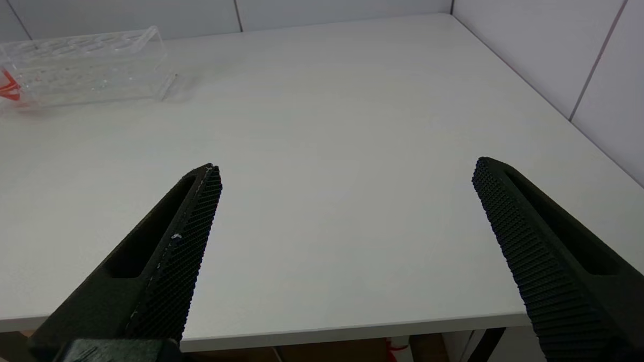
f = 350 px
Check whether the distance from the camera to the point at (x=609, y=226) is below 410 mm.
Yes.

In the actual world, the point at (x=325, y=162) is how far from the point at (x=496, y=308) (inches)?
8.2 in.

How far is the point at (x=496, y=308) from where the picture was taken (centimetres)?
24.6 cm.

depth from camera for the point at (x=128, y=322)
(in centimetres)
6.6 cm.

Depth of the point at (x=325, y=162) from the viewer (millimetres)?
374 mm.

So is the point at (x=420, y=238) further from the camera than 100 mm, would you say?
Yes.

